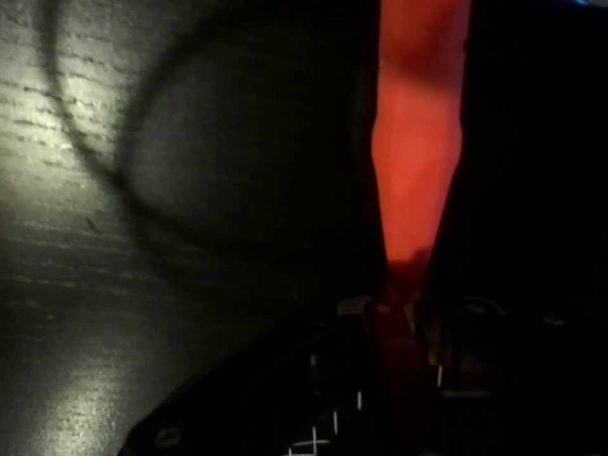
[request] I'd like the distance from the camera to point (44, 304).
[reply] Approximately 17.5 centimetres.
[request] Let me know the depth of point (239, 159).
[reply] 16.1 centimetres, roughly.
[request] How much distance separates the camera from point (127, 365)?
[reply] I'd estimate 18.5 centimetres.
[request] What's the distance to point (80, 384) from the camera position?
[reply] It's 18.7 centimetres away.
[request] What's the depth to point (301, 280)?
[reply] Maybe 17.7 centimetres.
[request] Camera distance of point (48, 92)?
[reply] The camera is 15.1 centimetres from point (48, 92).
